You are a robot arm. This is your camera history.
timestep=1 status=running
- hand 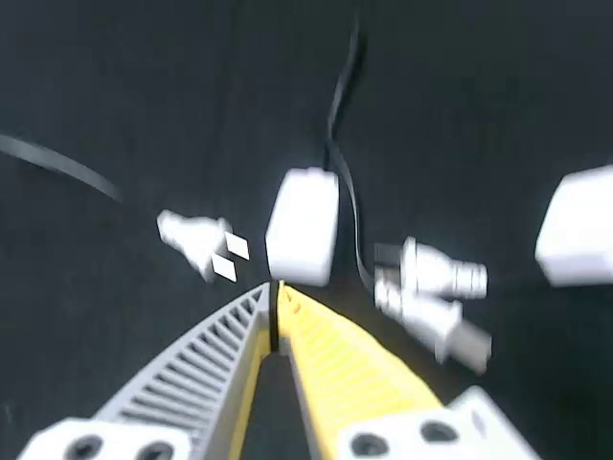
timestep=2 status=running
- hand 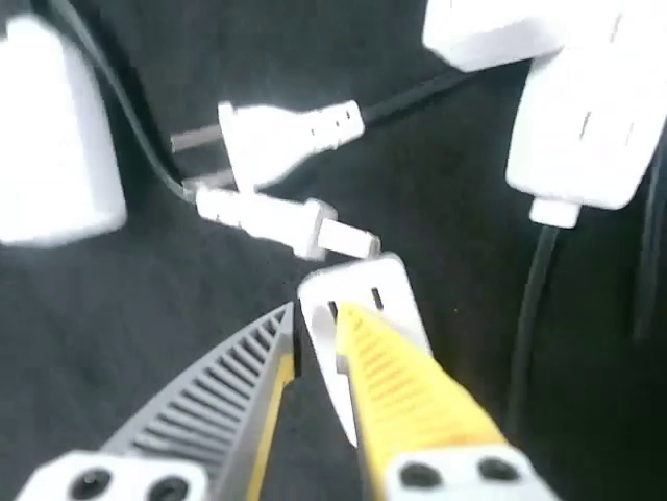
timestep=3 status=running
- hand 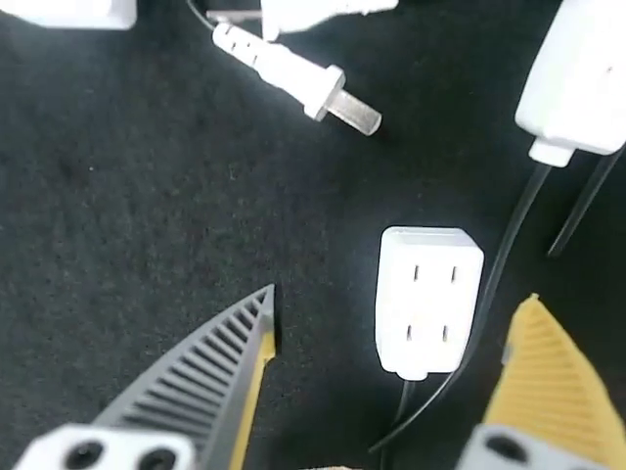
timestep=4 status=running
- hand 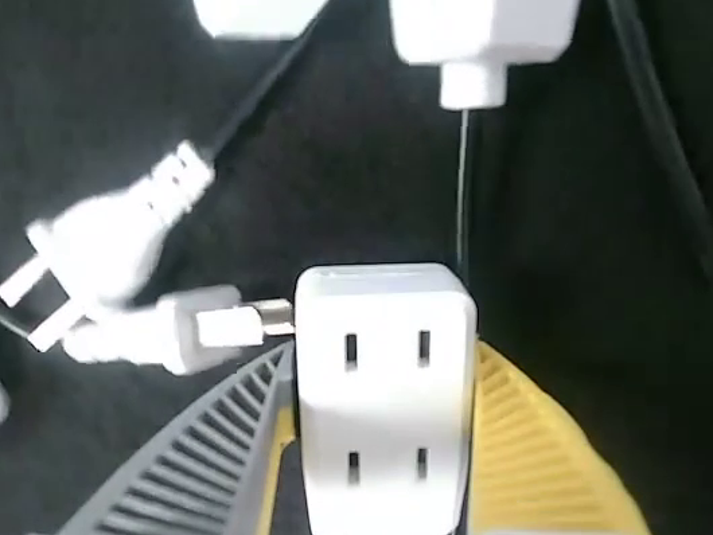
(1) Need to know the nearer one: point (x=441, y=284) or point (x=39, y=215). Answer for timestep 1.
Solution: Point (x=441, y=284).
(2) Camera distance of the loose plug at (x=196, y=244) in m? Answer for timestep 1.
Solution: 0.213m.
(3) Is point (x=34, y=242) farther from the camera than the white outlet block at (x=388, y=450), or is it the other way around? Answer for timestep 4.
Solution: Point (x=34, y=242).
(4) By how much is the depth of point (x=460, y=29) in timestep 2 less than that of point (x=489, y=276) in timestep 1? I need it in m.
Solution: 0.099m.
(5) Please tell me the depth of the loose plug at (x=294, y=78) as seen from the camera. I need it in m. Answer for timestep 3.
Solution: 0.121m.
